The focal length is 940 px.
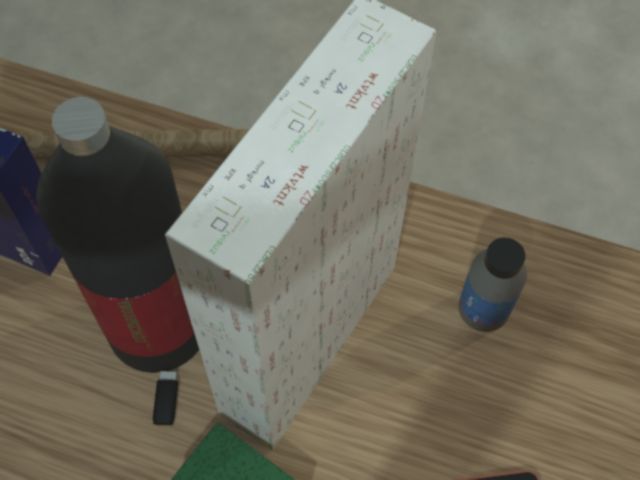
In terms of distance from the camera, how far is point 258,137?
516 millimetres

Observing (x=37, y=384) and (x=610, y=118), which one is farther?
(x=610, y=118)

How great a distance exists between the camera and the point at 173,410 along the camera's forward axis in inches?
30.39

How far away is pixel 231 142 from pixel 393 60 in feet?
1.163

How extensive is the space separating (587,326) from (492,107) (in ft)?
3.140

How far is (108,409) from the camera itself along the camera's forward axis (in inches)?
30.70

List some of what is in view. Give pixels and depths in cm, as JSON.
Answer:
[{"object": "plug", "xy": [165, 399], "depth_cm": 77.5}, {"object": "bottle", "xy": [118, 235], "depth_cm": 58.5}]

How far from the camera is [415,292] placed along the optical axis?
830mm

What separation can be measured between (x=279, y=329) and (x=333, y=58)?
167 millimetres

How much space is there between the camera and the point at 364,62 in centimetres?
54.0

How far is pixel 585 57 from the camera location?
177.0cm

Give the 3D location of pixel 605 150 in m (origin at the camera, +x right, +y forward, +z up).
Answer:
(0.508, 1.675, 0.159)

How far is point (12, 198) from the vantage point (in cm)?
72.2

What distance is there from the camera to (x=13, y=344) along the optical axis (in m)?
0.805

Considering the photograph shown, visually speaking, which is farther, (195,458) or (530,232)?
(530,232)

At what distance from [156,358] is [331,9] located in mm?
1195

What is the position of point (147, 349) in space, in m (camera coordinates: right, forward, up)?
(-0.136, 0.745, -0.087)

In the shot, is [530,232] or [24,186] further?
[530,232]
